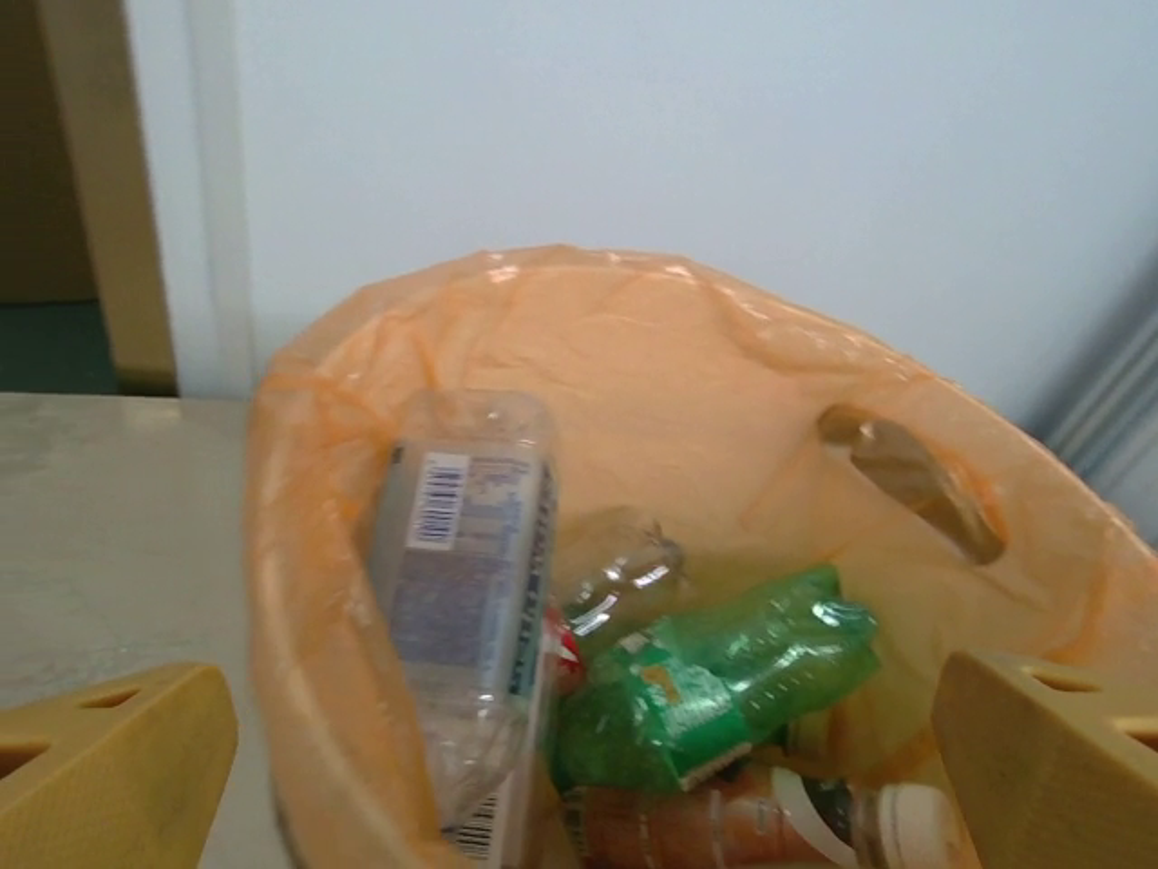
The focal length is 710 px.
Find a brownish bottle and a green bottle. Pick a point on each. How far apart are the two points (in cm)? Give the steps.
Brownish bottle: pixel (697, 830), depth ≈ 26.9 cm
Green bottle: pixel (724, 674), depth ≈ 27.4 cm
Gap across the image ≈ 6.0 cm
Depth gap = 27.4 - 26.9 = 0.5 cm
Distance = sqrt(gap across the image^2 + depth gap^2) = sqrt(6.0^2 + 0.5^2) = 6.0 cm
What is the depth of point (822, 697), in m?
0.281
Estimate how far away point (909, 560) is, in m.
0.290
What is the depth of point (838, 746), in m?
0.318
